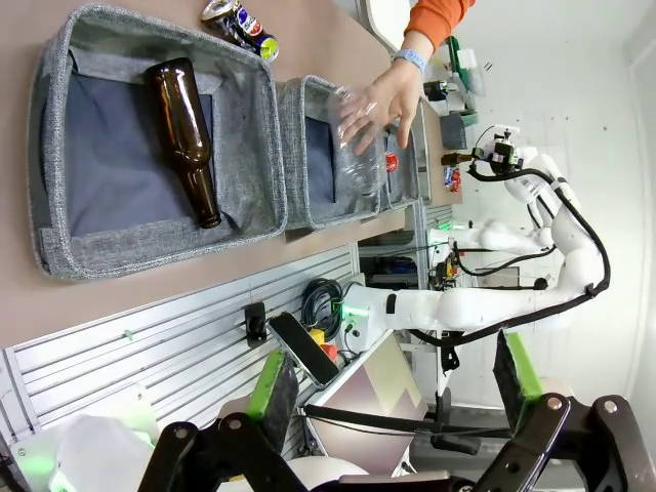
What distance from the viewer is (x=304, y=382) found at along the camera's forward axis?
2.917 ft

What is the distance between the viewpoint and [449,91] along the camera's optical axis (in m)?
2.047

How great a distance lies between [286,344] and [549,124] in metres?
3.226

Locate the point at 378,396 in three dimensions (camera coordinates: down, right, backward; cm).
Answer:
(44.3, 15.5, -107.7)

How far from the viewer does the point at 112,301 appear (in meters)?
0.333

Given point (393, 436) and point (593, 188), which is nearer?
point (393, 436)

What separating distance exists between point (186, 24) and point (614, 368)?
4.483 metres

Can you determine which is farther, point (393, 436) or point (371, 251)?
point (371, 251)

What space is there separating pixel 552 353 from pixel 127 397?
158.02 inches

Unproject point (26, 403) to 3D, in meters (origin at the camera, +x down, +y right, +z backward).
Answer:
(0.191, -0.381, -0.327)

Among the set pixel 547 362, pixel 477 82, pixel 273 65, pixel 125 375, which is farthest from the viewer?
pixel 547 362

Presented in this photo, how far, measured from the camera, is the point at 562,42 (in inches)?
96.47

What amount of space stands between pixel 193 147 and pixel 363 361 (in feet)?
2.852

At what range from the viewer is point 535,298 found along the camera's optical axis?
0.816 meters

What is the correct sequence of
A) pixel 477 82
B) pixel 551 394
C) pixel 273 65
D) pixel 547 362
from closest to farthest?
pixel 551 394 → pixel 273 65 → pixel 477 82 → pixel 547 362

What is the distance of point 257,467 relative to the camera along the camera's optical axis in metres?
0.080

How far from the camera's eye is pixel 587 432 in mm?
77

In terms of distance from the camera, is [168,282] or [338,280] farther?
[338,280]

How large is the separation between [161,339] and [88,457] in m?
0.227

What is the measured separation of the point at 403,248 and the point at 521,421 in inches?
79.74

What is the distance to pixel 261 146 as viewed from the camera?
0.455 metres

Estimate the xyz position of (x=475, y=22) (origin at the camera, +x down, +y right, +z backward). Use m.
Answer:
(-2.099, 1.340, -2.758)

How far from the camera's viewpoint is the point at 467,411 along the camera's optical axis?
3781 millimetres
